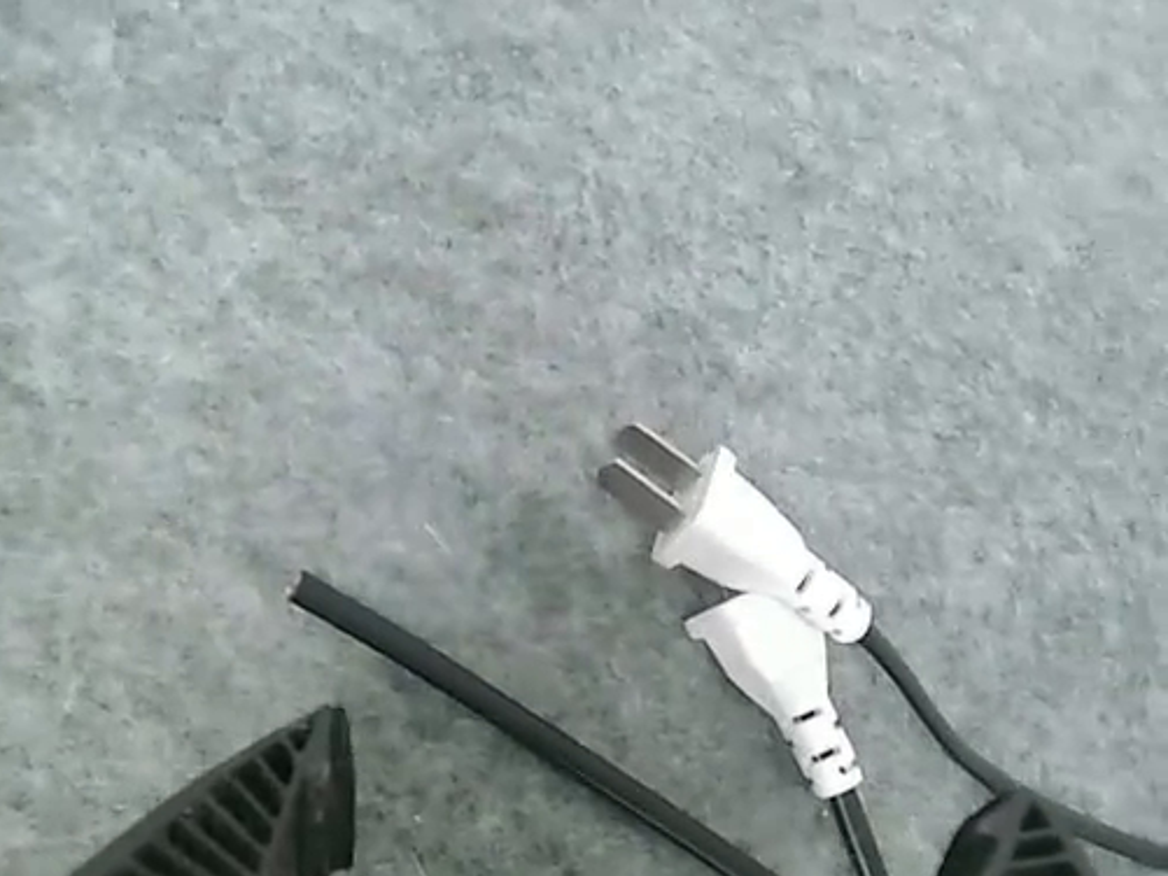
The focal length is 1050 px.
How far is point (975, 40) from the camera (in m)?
0.258
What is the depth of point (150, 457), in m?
0.161
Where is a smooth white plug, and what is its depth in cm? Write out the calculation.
Position in the image: (772, 653)
Endpoints: (730, 602), (859, 767)
Size in pixels = √((859 − 730)² + (767 − 602)²) = 209 px
Physical size ≈ 3.6 cm
Distance from the camera = focal length × physical size / size in pixels = 1050 × 3.6 / 209 = 18.1 cm
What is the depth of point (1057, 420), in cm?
22.5
